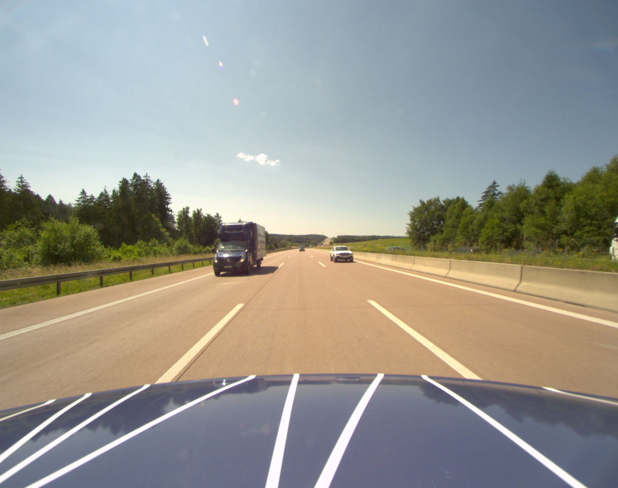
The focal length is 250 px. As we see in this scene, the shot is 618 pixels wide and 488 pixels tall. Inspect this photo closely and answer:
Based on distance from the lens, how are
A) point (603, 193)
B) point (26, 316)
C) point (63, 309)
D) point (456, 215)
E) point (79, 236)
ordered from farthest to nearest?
point (456, 215) → point (603, 193) → point (79, 236) → point (63, 309) → point (26, 316)

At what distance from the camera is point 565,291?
21.5ft

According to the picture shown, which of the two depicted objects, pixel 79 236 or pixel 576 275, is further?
pixel 79 236

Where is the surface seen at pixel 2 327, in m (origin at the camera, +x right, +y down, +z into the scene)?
(-7.02, 1.92, 5.27)

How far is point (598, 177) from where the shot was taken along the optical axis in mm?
38162

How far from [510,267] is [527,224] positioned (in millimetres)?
42127

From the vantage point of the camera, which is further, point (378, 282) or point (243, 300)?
point (378, 282)

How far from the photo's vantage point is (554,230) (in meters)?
39.1

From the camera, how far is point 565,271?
6.95 meters

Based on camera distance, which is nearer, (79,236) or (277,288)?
(277,288)

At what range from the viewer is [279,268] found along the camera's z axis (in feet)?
63.9

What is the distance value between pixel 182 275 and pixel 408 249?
1558cm

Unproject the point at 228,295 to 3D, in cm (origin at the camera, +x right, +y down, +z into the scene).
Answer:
(-294, 184, 877)

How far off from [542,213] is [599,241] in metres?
9.91

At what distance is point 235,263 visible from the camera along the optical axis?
13.7 metres

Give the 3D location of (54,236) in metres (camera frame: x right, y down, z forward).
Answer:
(-28.01, -0.82, 25.79)

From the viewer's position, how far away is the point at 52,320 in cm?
581

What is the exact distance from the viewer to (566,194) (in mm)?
37524

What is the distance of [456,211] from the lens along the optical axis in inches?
2671

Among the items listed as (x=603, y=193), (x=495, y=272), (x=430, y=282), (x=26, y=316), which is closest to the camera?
(x=26, y=316)

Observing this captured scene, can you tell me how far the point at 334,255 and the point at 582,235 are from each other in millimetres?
32580

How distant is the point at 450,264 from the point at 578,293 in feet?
16.5

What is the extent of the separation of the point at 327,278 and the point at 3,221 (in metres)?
111
